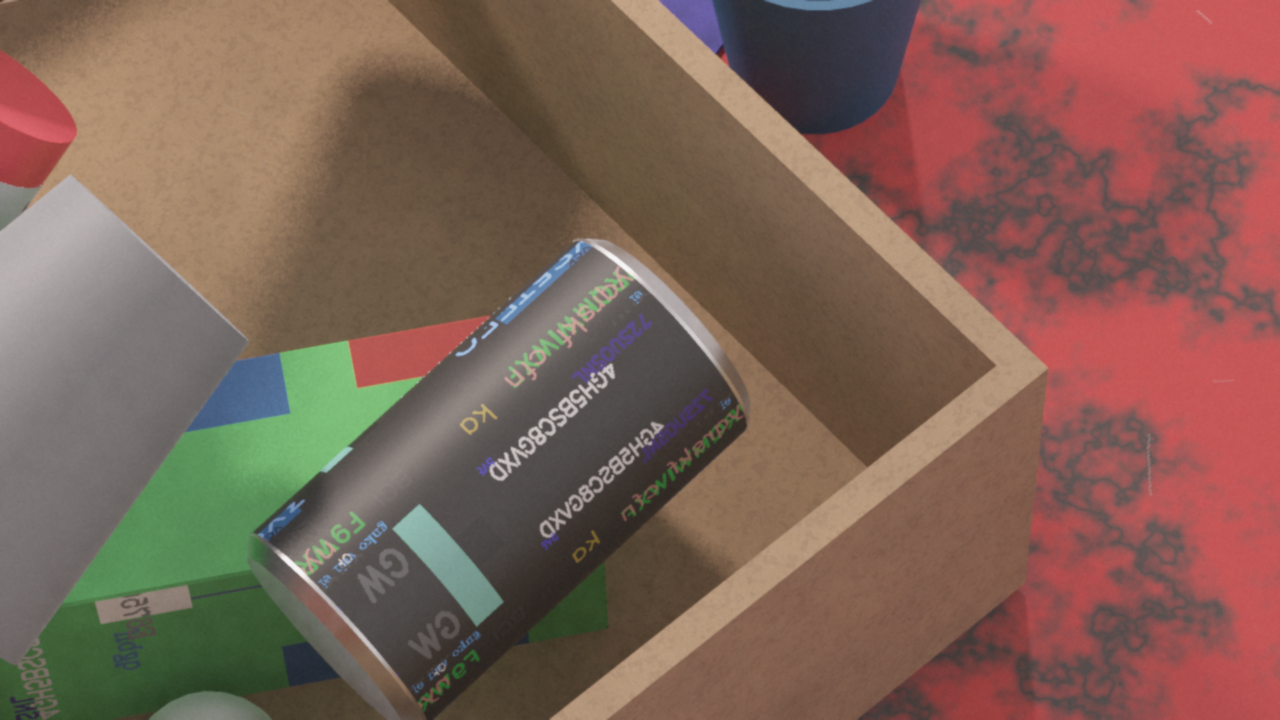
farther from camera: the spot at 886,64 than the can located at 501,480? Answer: Yes.
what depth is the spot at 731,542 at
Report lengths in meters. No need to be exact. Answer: 1.3
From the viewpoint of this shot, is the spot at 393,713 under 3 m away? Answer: Yes.
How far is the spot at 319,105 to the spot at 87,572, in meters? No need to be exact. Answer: 0.2
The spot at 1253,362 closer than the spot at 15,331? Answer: No.
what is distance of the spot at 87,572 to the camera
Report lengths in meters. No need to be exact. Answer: 1.3
